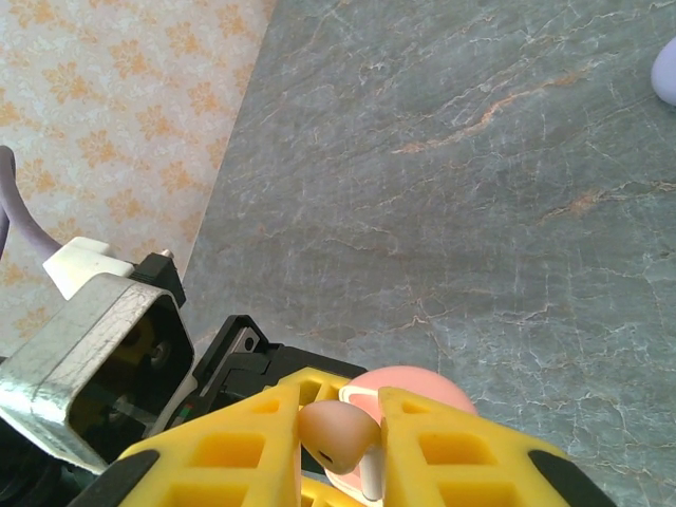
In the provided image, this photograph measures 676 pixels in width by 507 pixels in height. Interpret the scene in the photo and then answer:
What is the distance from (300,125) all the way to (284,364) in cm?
43.1

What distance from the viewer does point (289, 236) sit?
49.7cm

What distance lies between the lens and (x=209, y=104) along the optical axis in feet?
2.348

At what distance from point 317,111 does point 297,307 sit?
0.247m

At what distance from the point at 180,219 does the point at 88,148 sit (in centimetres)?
17.8

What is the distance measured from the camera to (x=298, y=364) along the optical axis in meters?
0.159

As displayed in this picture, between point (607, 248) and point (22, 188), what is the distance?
698 millimetres

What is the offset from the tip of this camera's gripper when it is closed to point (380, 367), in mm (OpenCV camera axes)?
(33, 67, 268)

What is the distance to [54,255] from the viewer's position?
0.139 m

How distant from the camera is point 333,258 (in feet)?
1.430

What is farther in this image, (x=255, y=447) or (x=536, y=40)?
(x=536, y=40)

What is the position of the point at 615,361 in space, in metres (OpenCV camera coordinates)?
(0.164, 0.067, 0.245)

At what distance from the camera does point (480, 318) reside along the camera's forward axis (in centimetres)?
31.0

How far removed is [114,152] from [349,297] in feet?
1.550

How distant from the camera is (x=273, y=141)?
1.888ft

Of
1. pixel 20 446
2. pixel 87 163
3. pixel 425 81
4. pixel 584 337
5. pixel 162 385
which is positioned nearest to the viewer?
pixel 162 385

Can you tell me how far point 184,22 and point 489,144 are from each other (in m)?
0.566

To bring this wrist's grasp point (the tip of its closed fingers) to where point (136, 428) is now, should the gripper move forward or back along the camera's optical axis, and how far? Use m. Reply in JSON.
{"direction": "forward", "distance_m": 0.029}

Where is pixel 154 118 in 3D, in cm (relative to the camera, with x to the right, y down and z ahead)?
(-30.3, -21.2, 66.4)

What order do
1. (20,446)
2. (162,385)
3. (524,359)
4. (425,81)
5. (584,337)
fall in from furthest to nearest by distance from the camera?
(425,81), (524,359), (584,337), (20,446), (162,385)

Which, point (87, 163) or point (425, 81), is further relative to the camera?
point (87, 163)

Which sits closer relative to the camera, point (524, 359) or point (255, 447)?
point (255, 447)

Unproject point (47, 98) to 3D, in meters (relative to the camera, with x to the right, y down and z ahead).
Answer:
(-0.411, -0.210, 0.569)

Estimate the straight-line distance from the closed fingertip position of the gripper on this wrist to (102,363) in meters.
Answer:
0.060

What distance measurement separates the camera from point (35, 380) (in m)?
0.097

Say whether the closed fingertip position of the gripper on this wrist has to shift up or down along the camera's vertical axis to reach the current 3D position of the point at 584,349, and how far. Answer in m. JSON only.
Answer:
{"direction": "down", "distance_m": 0.027}

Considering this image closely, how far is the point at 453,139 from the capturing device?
0.364 m
